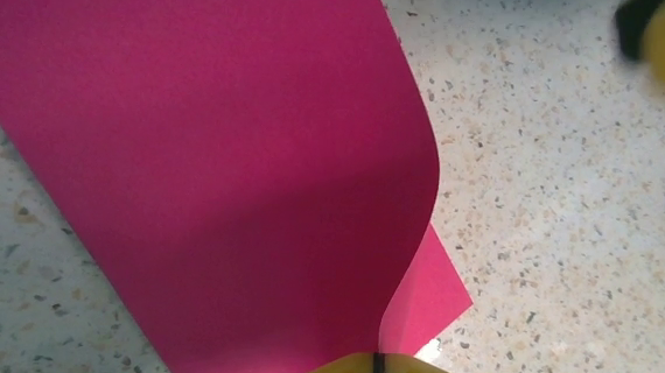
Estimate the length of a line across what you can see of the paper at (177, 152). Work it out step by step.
Real size ≈ 11.7 cm
Edge pixels: (50, 194), (411, 76)
Apparent size = √((411 - 50)² + (194 - 76)²) = 380 px
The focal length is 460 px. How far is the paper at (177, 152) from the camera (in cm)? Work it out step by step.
Depth = focal length × real size / apparent size = 460 × 11.7 / 380 = 14.2 cm
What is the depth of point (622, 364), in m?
0.207
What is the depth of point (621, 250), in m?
0.211
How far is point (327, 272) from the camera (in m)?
0.145
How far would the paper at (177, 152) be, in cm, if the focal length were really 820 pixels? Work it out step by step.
Depth = focal length × real size / apparent size = 820 × 11.7 / 380 = 25.2 cm
